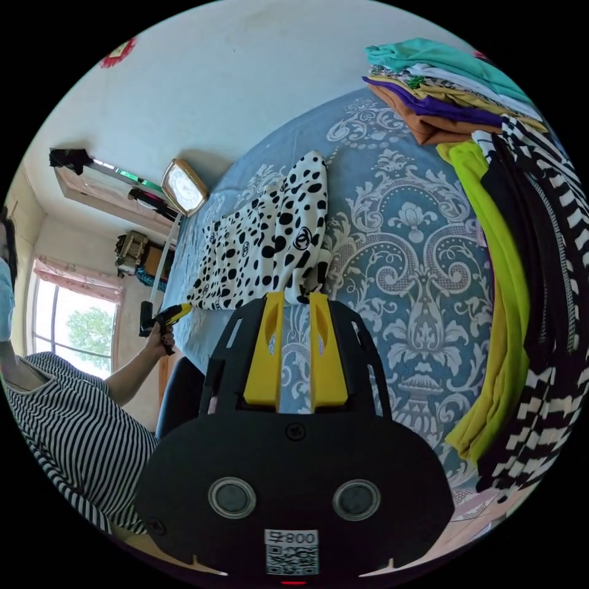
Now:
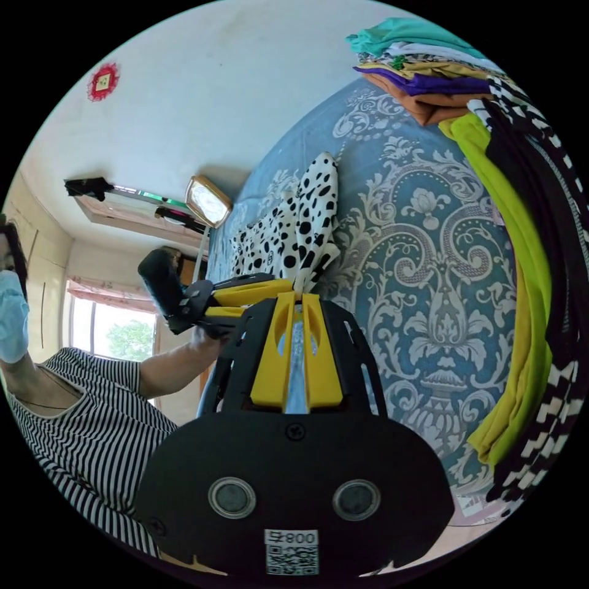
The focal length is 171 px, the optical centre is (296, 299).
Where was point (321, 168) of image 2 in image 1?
[309, 165]
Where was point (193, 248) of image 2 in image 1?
[161, 235]
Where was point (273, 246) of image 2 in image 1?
[249, 237]
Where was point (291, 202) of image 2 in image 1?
[274, 195]
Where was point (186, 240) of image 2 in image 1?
[155, 226]
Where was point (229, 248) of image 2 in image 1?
[200, 238]
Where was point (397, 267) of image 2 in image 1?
[379, 275]
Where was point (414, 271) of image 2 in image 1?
[396, 280]
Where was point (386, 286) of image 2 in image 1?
[367, 292]
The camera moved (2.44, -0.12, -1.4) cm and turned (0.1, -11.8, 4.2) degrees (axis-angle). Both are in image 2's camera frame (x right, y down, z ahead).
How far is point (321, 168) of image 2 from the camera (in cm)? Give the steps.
Same point in image 1: (309, 165)
Lens distortion: too large to triangulate
Depth by eye ≈ 40.6 cm
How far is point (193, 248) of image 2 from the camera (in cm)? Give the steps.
Same point in image 1: (161, 235)
Lens distortion: too large to triangulate
Depth by eye ≈ 288.9 cm
